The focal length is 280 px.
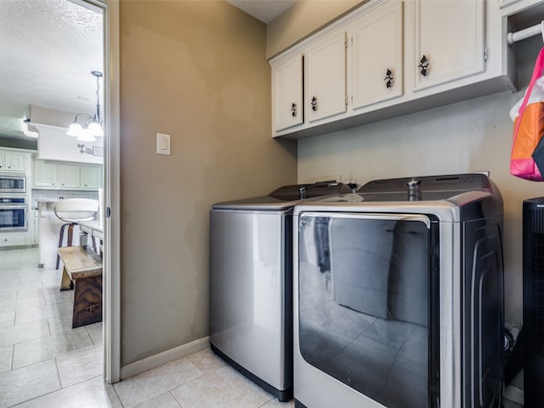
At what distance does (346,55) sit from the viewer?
5.46 ft

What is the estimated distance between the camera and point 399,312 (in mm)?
917

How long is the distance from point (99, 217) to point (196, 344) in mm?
3104

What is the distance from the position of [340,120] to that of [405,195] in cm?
83

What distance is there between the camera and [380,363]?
973mm

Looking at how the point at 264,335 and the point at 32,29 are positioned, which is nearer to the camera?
the point at 264,335

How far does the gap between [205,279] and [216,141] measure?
941 mm

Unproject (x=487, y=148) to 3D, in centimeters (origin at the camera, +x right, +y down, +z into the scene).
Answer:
(110, -28, 138)

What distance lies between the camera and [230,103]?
2021mm

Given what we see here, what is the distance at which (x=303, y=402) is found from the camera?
1.24 meters

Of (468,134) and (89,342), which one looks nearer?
(468,134)

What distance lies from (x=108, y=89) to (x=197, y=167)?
63cm

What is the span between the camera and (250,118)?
2.13 m

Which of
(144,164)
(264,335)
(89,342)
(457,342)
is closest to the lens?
(457,342)

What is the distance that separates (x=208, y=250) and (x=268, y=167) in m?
0.80

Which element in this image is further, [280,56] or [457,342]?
[280,56]

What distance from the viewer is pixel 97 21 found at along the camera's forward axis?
2285 mm

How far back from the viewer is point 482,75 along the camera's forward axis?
1150mm

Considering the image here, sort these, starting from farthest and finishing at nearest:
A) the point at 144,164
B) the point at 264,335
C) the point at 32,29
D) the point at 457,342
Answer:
the point at 32,29 → the point at 144,164 → the point at 264,335 → the point at 457,342

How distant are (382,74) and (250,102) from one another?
3.27ft

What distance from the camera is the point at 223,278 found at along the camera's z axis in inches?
66.8

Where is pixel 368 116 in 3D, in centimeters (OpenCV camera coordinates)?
(60, -54, 169)

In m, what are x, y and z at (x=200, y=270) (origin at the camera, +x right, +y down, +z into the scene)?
(-0.47, 0.44, 1.86)
